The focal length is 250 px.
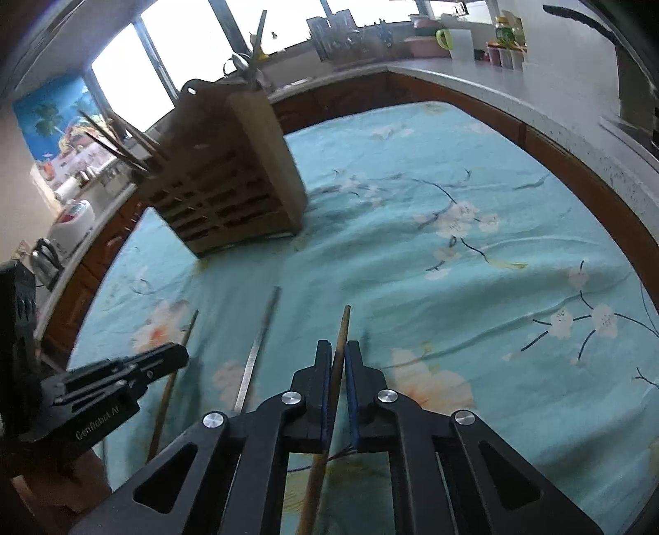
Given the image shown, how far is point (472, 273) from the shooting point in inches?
5.82

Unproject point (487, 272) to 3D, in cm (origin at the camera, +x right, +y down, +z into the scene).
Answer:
(9.9, -0.6, 14.4)

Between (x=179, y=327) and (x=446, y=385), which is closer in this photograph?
(x=446, y=385)

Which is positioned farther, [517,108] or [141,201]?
[141,201]

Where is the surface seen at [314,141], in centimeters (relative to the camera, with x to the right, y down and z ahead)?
(-3.6, -24.1, 38.7)

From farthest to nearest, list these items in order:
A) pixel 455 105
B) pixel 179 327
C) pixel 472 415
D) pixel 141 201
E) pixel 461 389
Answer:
pixel 141 201, pixel 455 105, pixel 179 327, pixel 461 389, pixel 472 415

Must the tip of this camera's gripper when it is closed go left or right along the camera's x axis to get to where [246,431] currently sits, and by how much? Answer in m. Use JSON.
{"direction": "left", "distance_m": 0.028}

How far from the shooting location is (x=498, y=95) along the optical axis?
24.6cm

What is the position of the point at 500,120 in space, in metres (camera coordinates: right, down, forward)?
(0.263, -0.257, 0.277)

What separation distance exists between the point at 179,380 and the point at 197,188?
16.8 centimetres

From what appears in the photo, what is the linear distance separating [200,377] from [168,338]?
2.80 inches

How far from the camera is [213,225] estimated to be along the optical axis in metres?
0.231

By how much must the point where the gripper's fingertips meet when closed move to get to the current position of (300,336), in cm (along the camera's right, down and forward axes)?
(-2.3, -0.1, 3.3)

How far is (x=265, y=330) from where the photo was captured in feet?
0.573

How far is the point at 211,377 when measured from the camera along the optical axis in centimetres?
16.2

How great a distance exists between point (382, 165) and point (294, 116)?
101.3cm

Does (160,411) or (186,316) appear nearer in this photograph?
(160,411)

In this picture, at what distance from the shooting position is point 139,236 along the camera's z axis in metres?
0.436

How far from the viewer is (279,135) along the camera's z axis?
0.203 meters

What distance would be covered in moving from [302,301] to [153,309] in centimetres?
20.0

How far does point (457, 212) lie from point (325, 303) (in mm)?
130

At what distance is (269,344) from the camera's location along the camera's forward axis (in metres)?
0.165

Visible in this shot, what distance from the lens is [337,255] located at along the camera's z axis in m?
0.197

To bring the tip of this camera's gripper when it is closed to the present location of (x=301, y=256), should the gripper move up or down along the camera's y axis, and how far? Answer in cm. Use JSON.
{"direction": "up", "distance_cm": 5.9}

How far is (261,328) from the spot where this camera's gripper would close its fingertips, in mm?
72

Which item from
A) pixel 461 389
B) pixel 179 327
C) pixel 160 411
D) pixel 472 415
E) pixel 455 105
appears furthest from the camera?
pixel 455 105

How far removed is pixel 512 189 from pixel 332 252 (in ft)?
0.589
